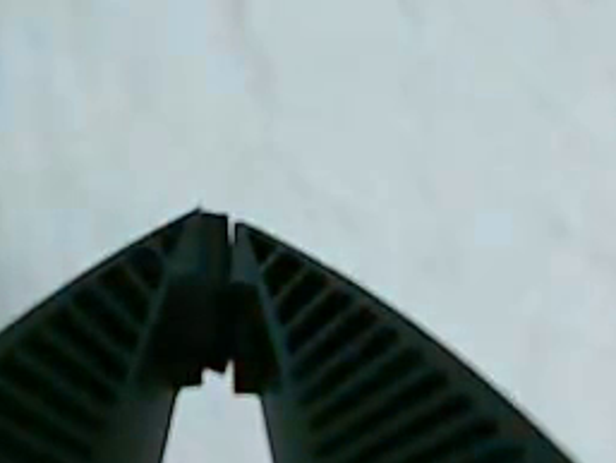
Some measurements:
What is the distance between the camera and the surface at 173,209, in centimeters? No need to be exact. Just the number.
20
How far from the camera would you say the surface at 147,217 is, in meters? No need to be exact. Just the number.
0.20
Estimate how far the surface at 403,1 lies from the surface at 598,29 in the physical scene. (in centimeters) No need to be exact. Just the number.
3
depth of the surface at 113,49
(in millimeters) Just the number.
192
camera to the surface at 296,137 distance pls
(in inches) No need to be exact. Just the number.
8
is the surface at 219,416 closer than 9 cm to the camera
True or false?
false
